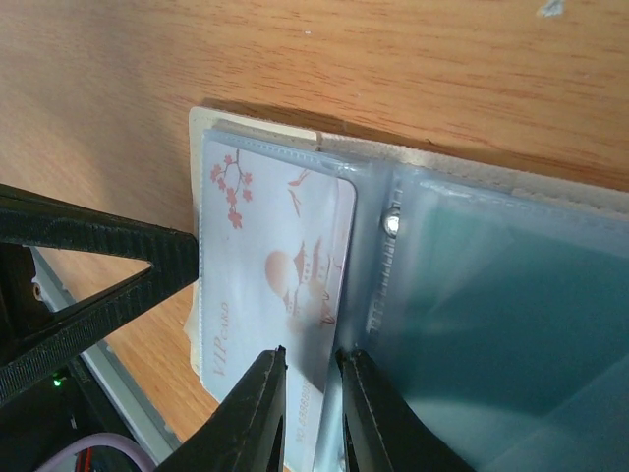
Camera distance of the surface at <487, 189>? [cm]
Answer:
6.8
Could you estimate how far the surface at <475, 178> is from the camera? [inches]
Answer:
2.8
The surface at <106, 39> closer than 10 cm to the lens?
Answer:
no
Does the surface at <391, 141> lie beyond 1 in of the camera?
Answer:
yes
